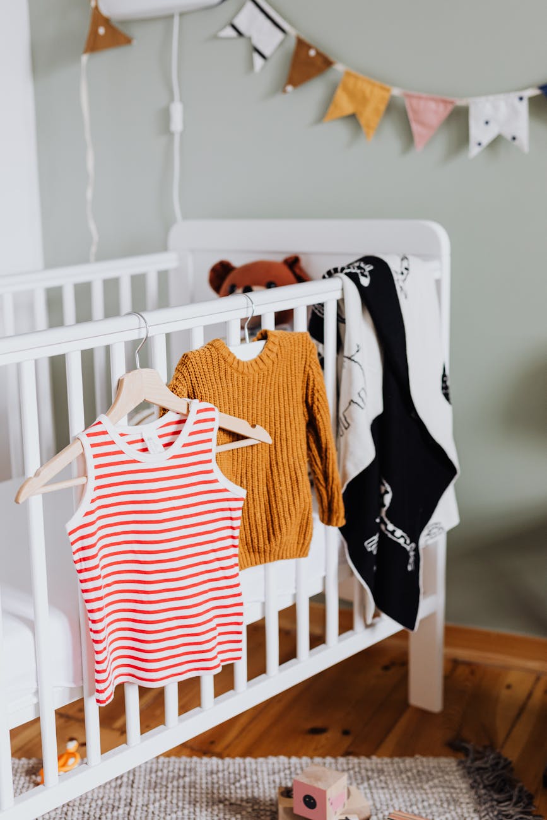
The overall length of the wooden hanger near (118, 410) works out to 0.34 meters.
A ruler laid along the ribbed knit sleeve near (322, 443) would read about 0.29 meters.
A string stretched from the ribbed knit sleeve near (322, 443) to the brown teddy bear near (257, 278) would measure 0.51 meters.
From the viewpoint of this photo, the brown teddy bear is 2.59 meters away.
